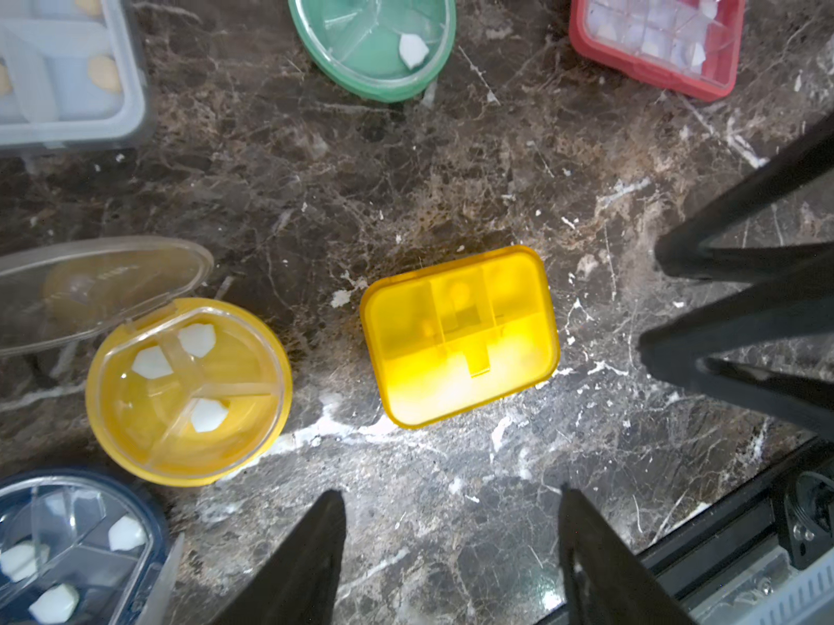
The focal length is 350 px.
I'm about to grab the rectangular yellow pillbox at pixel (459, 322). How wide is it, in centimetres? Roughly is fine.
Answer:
Approx. 10 centimetres.
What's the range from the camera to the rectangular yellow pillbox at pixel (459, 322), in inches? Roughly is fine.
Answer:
Approx. 7 inches.
